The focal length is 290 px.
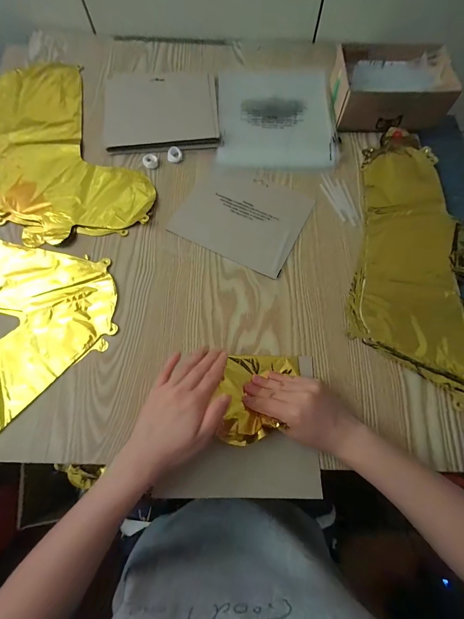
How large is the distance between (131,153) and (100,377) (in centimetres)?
39.0

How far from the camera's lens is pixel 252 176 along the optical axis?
496 millimetres

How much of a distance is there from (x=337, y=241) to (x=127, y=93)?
48.0 centimetres

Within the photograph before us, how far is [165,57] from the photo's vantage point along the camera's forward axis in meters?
0.600

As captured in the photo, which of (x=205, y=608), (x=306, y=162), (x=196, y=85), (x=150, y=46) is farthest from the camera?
(x=150, y=46)

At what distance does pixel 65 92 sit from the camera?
55.8cm

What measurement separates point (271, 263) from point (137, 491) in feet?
1.072

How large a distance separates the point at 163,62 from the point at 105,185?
0.323 meters

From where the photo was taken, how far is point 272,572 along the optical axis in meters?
0.260

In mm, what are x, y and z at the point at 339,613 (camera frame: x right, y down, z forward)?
(78, 220, 210)

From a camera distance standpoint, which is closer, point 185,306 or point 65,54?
point 185,306

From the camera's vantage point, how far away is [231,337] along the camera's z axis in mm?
403

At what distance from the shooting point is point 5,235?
0.460 m

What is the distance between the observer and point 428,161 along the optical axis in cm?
50.3

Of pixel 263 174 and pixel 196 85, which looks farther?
pixel 196 85

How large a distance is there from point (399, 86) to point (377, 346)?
0.441 m

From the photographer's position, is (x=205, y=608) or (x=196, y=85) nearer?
(x=205, y=608)

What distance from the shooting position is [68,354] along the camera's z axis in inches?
15.48

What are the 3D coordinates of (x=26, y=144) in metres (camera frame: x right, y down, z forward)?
(-0.362, -0.291, 0.512)

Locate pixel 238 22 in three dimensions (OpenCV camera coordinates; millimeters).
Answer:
(15, -617, 624)

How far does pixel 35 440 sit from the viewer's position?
0.360 m

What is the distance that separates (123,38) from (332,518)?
3.348ft

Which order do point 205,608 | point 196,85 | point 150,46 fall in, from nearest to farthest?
point 205,608
point 196,85
point 150,46
